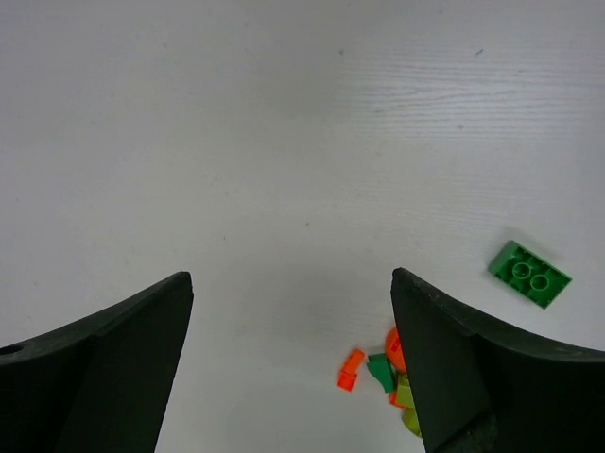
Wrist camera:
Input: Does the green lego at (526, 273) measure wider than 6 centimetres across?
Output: no
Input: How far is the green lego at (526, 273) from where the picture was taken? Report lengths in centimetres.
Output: 29.0
